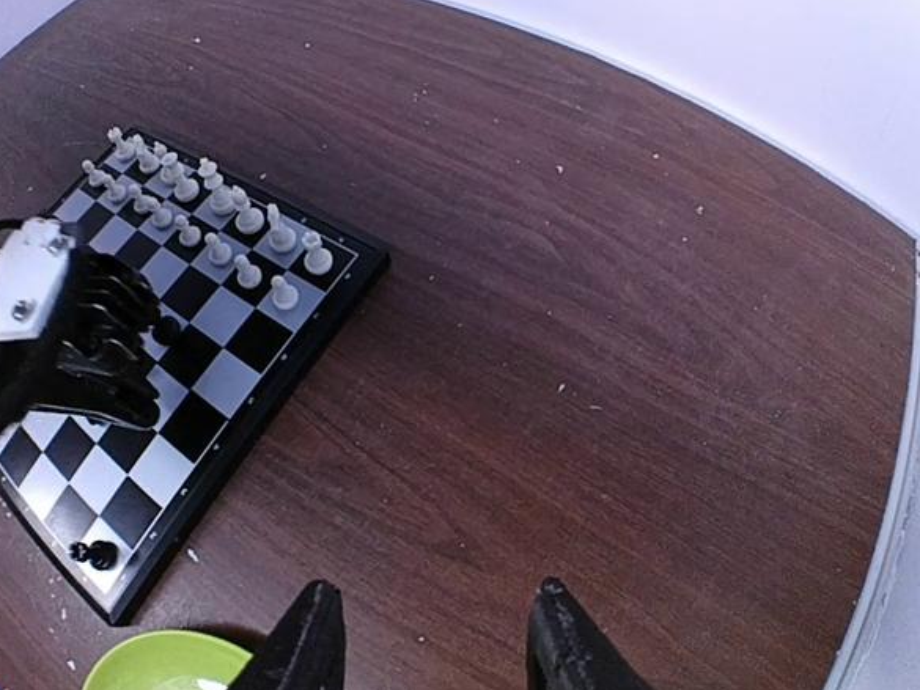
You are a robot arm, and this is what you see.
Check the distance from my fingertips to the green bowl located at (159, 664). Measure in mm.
Estimated at 237 millimeters.

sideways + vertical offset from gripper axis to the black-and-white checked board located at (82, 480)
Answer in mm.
To line the gripper up with the black-and-white checked board located at (82, 480) in its own frame, it should move 206 millimeters left and 107 millimeters down.

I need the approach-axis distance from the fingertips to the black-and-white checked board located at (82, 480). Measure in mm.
139 millimeters more.

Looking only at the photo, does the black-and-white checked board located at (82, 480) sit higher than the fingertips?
Yes.

